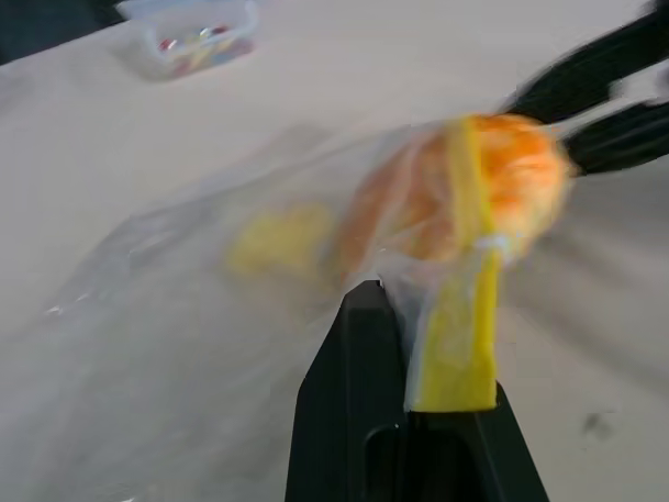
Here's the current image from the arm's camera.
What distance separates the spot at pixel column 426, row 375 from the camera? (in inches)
about 2.4 in
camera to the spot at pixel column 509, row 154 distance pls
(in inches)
about 4.6 in
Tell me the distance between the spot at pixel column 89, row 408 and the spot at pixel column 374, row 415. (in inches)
about 6.1 in
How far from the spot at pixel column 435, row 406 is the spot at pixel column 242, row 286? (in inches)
about 6.2 in
